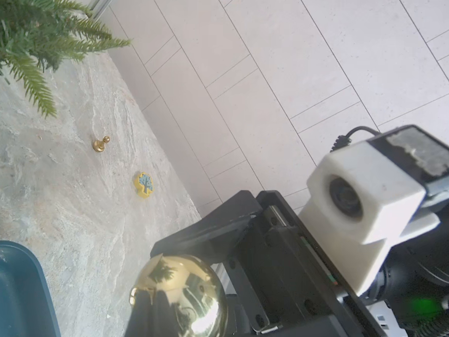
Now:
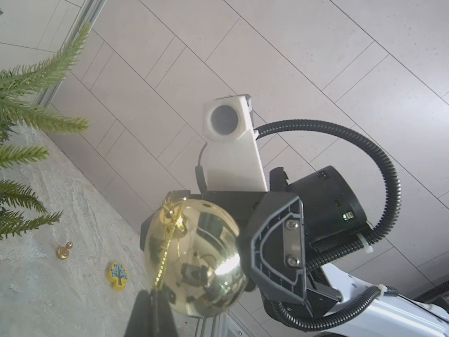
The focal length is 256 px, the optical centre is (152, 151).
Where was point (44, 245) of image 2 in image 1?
[82, 133]
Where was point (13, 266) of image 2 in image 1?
[54, 139]
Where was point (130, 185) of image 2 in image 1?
[171, 110]
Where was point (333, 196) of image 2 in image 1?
moved
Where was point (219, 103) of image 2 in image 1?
moved
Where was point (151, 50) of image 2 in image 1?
out of view
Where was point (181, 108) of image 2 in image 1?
[246, 36]
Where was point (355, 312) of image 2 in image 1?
moved
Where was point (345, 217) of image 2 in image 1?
moved
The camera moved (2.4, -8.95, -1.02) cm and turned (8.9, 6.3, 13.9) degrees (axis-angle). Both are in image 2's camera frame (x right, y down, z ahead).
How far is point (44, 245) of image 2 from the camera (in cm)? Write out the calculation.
Same point in image 1: (82, 133)
Lens distortion: small, but non-square pixels can throw off triangulation
Depth by eye ≈ 51.1 cm
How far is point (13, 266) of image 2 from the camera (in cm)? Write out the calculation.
Same point in image 1: (54, 139)
Lens distortion: small, but non-square pixels can throw off triangulation
Depth by eye ≈ 45.0 cm
